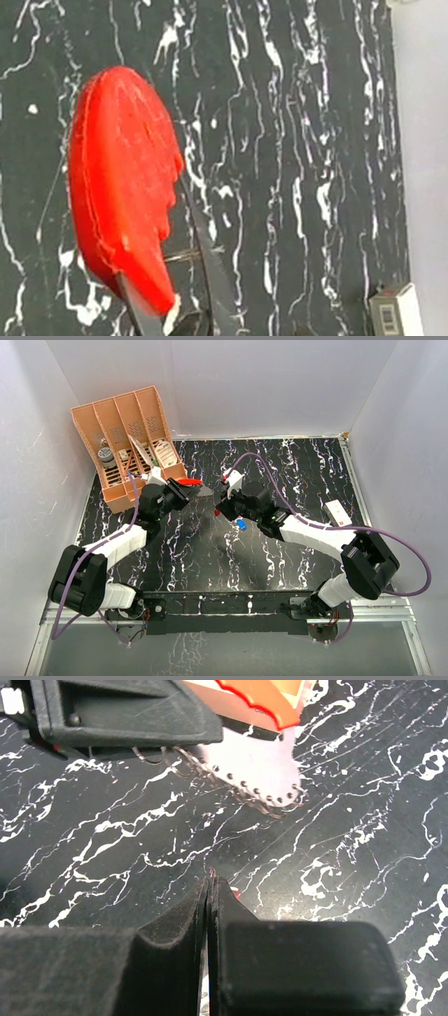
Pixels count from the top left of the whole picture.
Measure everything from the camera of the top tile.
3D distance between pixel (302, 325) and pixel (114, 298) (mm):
215
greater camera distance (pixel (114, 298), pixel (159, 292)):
pixel (114, 298)
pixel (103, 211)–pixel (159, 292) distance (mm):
17
